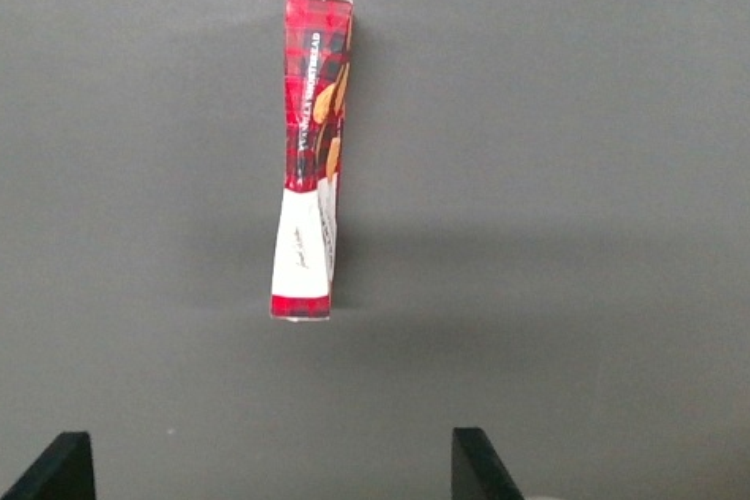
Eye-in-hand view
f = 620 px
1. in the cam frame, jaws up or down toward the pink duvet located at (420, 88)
There isn't a pink duvet in this view.
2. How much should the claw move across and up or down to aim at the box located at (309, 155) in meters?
0.01 m to the right / 0.07 m up.
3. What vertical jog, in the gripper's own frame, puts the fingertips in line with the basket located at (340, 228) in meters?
I can't see the basket here.
